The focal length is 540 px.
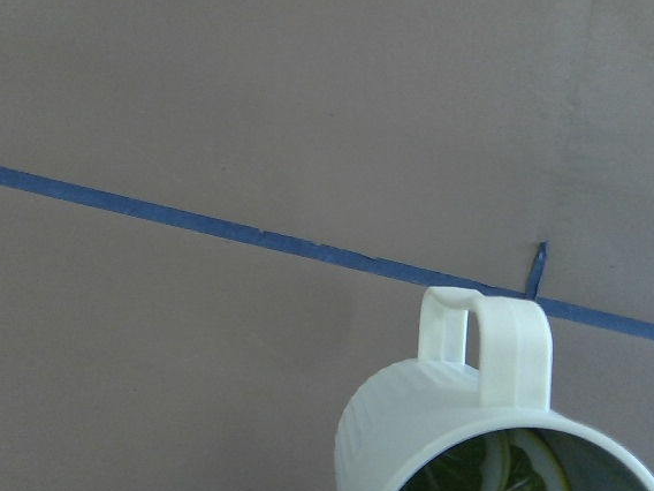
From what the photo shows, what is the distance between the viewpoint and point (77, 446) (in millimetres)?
282

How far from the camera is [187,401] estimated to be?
293 mm

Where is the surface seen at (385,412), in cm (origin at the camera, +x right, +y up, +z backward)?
(2.0, -5.6, -18.1)

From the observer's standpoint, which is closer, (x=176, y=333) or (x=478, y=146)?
(x=176, y=333)

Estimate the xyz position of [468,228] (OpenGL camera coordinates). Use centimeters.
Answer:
(8.5, 1.0, -32.6)

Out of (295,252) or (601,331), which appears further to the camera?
(601,331)

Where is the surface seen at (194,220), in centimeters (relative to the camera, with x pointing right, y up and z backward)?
(-7.6, 1.4, -30.3)

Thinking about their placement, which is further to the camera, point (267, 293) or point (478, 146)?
point (478, 146)

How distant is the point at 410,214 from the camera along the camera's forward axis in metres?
0.322

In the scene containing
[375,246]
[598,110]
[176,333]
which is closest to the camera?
[176,333]

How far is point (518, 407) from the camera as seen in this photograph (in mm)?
159

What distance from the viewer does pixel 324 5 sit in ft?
1.068

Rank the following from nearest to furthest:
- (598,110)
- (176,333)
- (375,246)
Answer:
(176,333) < (375,246) < (598,110)

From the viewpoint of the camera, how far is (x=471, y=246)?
32.5 centimetres

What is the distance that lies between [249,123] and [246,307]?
0.106 meters

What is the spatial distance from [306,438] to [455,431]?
172 millimetres

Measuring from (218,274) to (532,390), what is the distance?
0.620 ft

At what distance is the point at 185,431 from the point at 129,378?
42mm

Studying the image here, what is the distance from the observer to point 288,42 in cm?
32.0

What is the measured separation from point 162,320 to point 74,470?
0.297ft

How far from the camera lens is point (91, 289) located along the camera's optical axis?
291mm

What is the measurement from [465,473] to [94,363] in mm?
203

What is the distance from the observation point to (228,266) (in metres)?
0.303
